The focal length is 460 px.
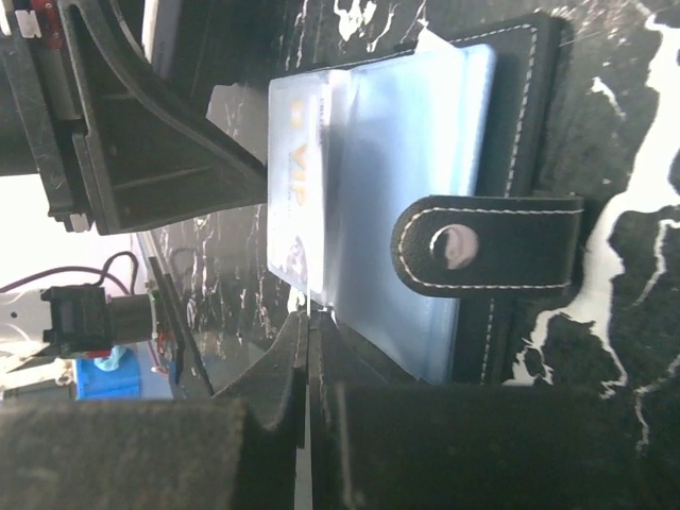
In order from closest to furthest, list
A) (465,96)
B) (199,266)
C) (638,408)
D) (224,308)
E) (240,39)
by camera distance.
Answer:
1. (638,408)
2. (465,96)
3. (240,39)
4. (224,308)
5. (199,266)

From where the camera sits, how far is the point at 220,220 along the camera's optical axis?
0.348 m

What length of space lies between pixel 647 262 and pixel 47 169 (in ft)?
0.694

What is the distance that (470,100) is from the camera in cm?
12.2

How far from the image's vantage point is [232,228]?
32.6 centimetres

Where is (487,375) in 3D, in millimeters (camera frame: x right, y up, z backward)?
(42, -34, -132)

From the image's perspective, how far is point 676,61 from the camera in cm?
9.0

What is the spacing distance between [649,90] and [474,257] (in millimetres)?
47

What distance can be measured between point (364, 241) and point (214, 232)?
0.224m

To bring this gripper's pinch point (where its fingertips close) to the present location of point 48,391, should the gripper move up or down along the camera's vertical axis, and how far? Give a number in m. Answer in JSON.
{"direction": "down", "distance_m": 0.436}

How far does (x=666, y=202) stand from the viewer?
0.093m

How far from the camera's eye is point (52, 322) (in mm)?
488

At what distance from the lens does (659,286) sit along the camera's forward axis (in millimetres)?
95

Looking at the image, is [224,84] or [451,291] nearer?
[451,291]

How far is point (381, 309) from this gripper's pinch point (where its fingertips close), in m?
0.029

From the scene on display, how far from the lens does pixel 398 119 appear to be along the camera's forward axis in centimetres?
14.7

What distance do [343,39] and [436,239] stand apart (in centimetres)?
12.1

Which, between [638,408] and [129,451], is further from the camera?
[638,408]

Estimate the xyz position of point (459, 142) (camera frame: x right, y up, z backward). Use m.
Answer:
(0.032, 0.030, -0.127)

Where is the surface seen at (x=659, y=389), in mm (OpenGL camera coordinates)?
(65, -27, -96)

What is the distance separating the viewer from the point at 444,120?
5.14 inches

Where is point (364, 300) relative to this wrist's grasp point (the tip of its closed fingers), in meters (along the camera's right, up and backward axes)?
(0.019, 0.004, -0.024)

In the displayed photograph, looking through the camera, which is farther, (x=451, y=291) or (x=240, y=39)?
(x=240, y=39)

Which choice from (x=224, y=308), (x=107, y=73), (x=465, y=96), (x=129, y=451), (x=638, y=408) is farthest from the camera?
(x=224, y=308)

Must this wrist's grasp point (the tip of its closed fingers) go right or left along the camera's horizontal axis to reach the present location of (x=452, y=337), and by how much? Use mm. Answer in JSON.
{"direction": "right", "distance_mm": 42}

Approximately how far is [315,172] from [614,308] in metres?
0.117
